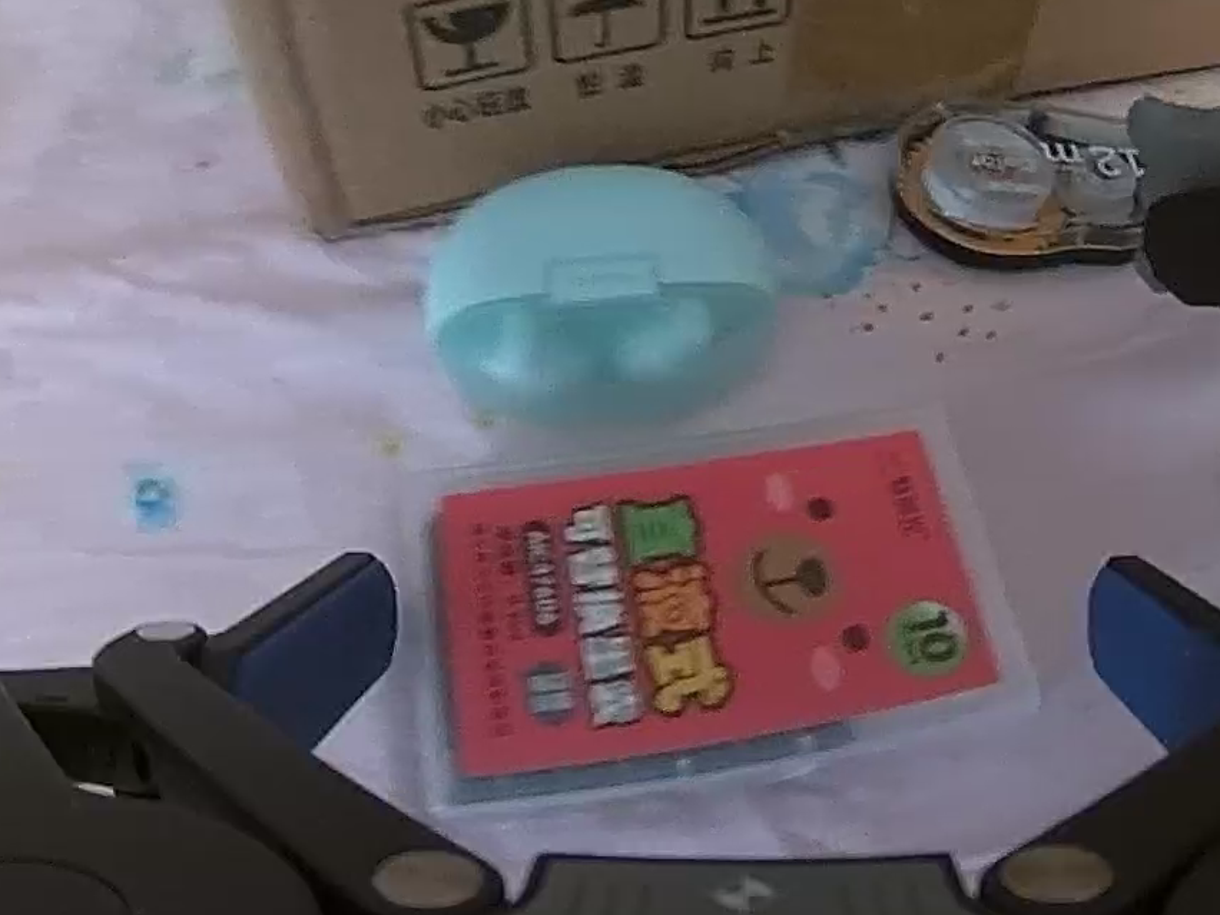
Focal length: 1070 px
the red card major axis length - 0.077 m
